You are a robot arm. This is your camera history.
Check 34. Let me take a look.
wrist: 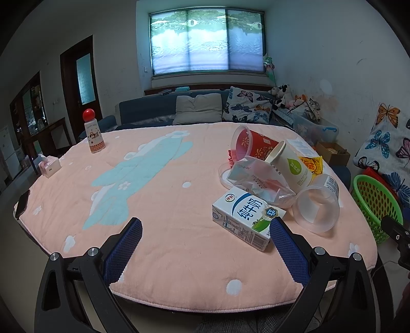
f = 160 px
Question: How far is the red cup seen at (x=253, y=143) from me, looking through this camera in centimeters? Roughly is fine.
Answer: 32 cm from the camera.

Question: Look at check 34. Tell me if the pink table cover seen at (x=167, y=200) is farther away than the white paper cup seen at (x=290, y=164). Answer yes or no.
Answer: Yes

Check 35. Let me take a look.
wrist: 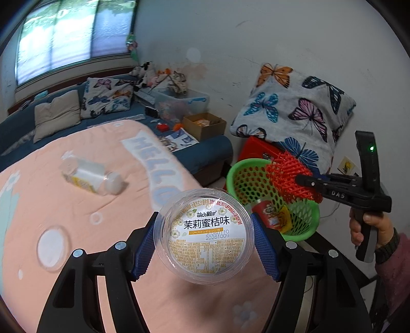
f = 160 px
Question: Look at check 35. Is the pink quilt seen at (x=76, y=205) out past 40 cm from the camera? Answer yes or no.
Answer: No

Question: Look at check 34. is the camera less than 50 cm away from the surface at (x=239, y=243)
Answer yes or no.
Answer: Yes

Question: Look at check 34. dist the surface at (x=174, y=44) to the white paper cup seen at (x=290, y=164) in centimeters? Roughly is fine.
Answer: Around 296 cm, point to point.

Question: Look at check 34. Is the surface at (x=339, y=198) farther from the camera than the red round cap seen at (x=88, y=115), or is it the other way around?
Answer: It's the red round cap seen at (x=88, y=115).

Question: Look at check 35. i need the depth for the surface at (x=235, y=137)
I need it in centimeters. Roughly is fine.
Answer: I'd say 114 cm.

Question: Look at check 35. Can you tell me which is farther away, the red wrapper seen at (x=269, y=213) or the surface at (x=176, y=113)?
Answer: That's the surface at (x=176, y=113).

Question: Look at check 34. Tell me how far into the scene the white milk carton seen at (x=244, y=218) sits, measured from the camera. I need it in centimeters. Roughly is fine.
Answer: Close to 22 cm.

